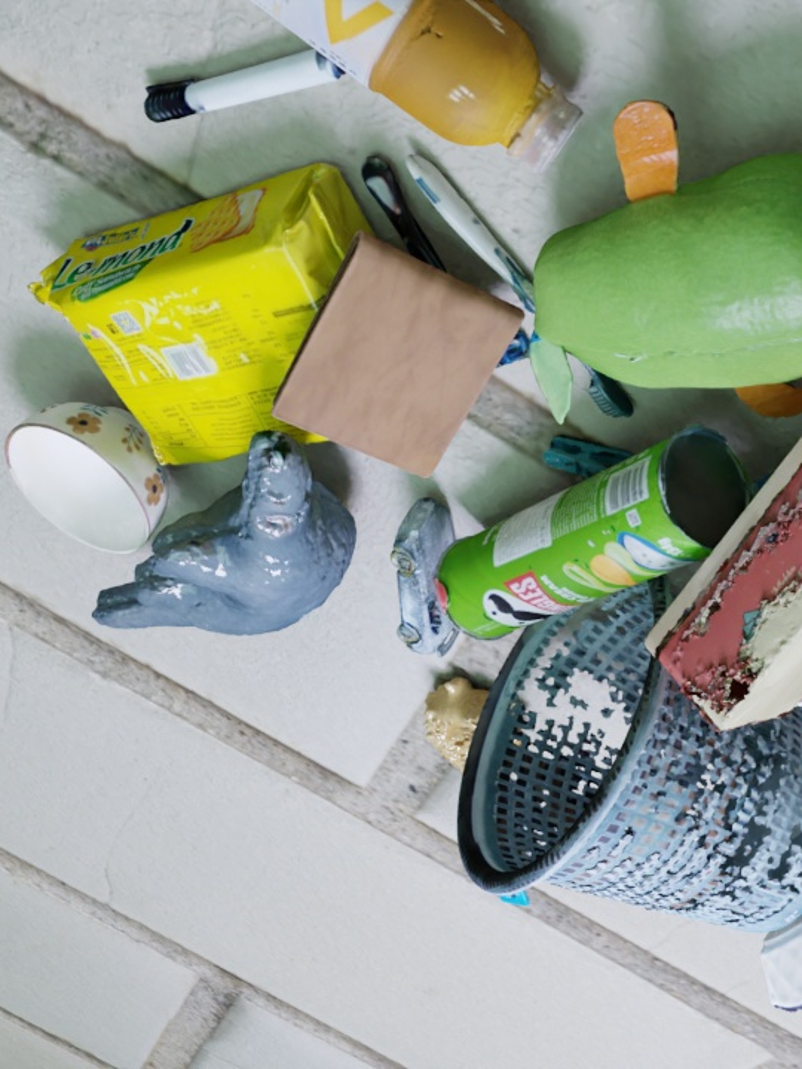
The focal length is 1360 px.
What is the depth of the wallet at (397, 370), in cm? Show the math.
Opposite edges: (442, 271), (353, 450)
Actual size across the view: about 11.0 cm
Size in pixels = sqrt((442 - 353)^2 + (450 - 271)^2) = 200 px
Distance = focal length * actual size / size in pixels = 1360 * 11.0 / 200 = 74.8 cm
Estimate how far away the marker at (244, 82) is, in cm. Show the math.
Opposite edges: (144, 111), (338, 66)
Actual size across the view: about 10.5 cm
Size in pixels = sqrt((338 - 144)^2 + (111 - 66)^2) = 199 px
Distance = focal length * actual size / size in pixels = 1360 * 10.5 / 199 = 71.8 cm
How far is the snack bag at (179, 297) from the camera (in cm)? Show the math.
Opposite edges: (37, 299), (356, 199)
Actual size across the view: about 19.9 cm
Size in pixels = sqrt((356 - 37)^2 + (299 - 199)^2) = 334 px
Distance = focal length * actual size / size in pixels = 1360 * 19.9 / 334 = 81.0 cm
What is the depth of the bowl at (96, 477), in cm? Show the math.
Opposite edges: (11, 475), (164, 475)
Actual size across the view: about 10.5 cm
Size in pixels = 164 - 11 = 153 px
Distance = focal length * actual size / size in pixels = 1360 * 10.5 / 153 = 93.3 cm
